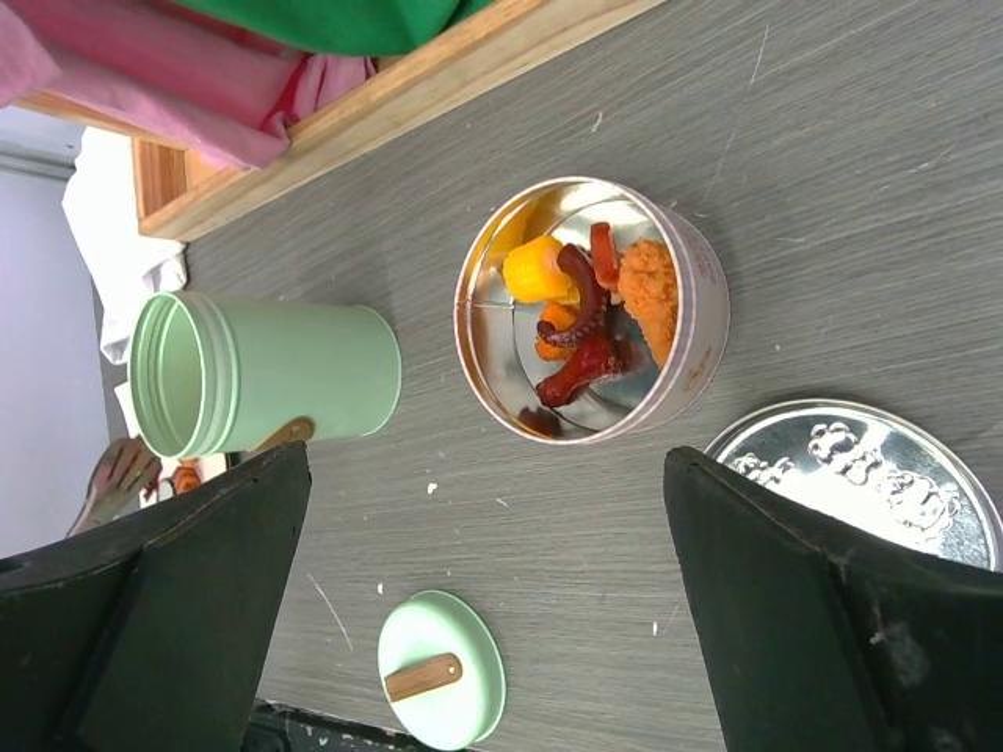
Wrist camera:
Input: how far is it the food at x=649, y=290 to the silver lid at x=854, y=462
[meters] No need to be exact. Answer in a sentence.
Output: Between the food at x=649, y=290 and the silver lid at x=854, y=462, the distance is 0.13 meters.
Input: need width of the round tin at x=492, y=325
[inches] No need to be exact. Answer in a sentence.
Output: From the image, the width of the round tin at x=492, y=325 is estimated at 6 inches.
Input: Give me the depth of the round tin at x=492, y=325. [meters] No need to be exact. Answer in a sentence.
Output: The range from the camera to the round tin at x=492, y=325 is 0.37 meters.
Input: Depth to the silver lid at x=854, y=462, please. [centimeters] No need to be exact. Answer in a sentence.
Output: In this image, the depth of the silver lid at x=854, y=462 is roughly 29 centimeters.
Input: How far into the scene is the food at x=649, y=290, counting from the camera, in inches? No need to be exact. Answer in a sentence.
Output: The depth of the food at x=649, y=290 is 12 inches.
